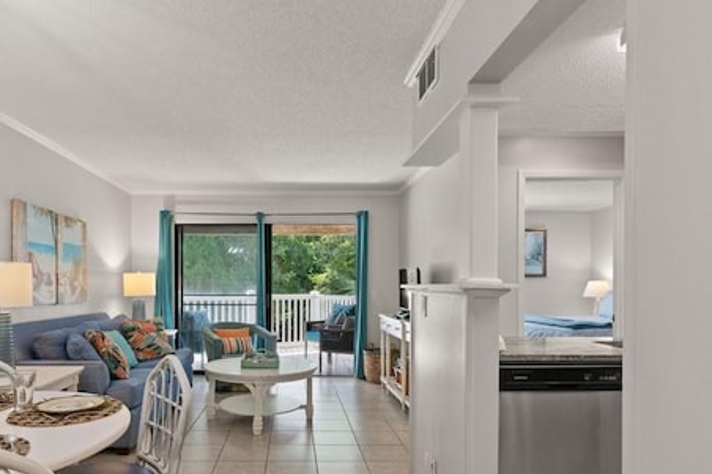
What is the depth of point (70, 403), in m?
1.96
